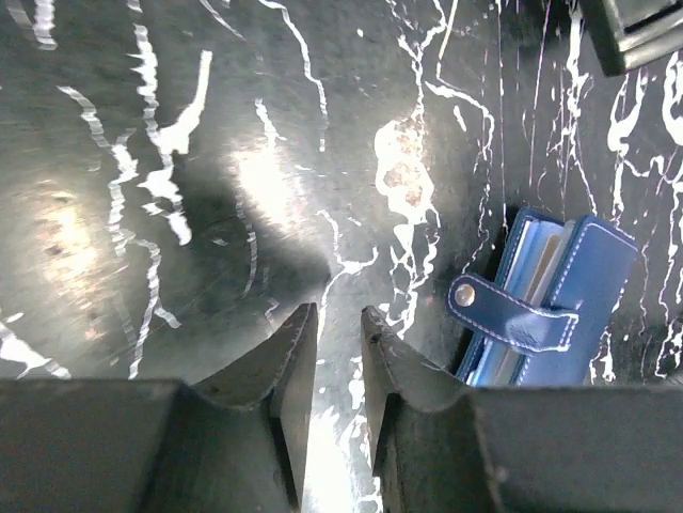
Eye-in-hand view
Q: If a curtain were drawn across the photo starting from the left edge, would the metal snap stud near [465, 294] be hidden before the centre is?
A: no
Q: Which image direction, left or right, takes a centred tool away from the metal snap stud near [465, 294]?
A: left
